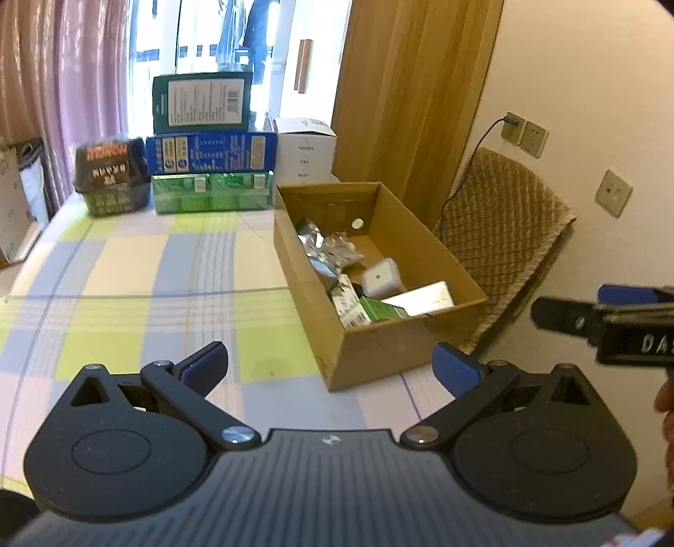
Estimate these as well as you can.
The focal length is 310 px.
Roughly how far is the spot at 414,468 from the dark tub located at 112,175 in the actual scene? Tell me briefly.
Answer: Just about 730 mm.
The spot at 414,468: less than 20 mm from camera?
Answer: No.
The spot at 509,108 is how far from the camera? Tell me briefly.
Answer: The depth is 759 mm.
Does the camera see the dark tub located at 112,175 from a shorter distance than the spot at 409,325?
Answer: No.
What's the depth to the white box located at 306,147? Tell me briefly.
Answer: It's 647 mm away.
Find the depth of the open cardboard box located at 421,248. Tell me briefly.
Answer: Around 509 mm.
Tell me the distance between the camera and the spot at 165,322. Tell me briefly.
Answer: 430 mm, roughly.
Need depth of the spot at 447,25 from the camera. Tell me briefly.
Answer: Roughly 664 mm from the viewpoint.
